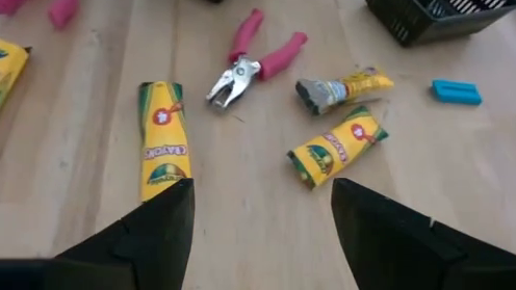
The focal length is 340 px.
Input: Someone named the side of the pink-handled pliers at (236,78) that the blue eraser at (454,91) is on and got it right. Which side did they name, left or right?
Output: right
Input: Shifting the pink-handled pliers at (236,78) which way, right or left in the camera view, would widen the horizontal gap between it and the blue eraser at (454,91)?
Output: left
